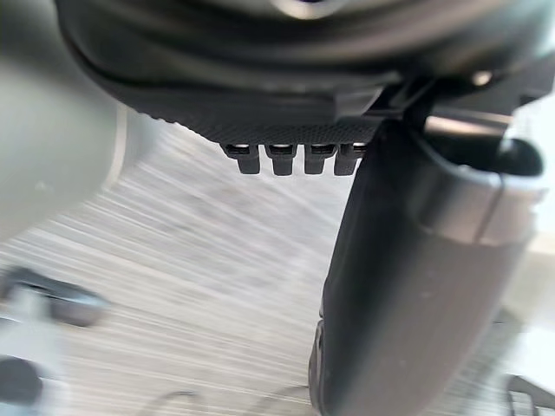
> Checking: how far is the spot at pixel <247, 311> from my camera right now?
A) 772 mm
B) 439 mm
A
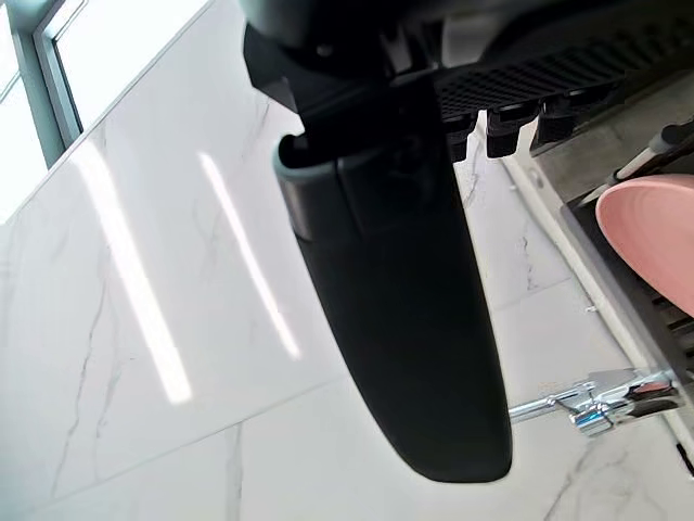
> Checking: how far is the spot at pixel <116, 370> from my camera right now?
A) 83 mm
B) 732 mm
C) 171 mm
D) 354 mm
B
